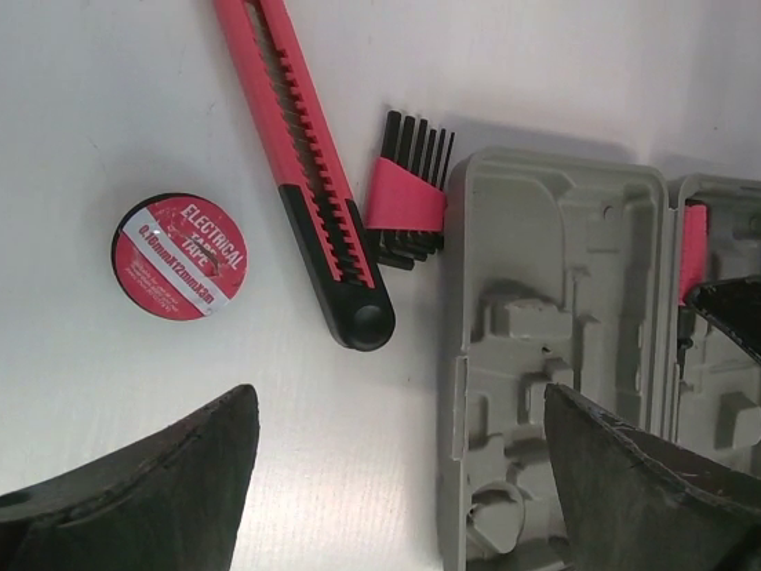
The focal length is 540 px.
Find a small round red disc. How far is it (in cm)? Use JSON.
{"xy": [178, 254], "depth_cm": 17.8}
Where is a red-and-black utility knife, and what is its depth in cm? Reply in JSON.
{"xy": [261, 40], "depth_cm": 18.4}
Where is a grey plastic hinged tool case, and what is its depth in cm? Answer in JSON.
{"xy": [561, 244], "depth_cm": 25.9}
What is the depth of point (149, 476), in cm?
8.6
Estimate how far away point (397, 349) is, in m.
0.233
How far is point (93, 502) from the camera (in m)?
0.073
